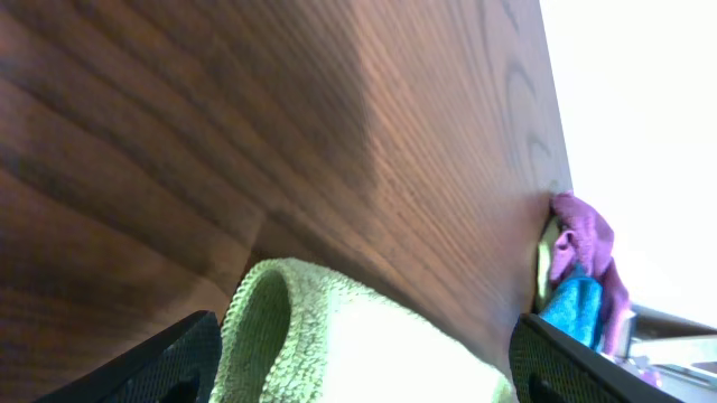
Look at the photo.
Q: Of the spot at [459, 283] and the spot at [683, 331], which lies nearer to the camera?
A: The spot at [459, 283].
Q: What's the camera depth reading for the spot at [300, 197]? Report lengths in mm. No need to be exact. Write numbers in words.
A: One hundred forty-one millimetres.
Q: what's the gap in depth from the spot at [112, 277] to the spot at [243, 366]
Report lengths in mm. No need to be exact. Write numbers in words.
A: Twenty-four millimetres.
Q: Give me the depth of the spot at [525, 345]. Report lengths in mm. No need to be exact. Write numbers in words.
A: Eighty-seven millimetres.
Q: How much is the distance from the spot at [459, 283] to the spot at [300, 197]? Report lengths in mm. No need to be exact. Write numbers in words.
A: One hundred eighty-five millimetres.
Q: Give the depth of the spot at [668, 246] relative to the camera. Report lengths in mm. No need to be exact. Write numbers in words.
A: Seven hundred seventy-nine millimetres.
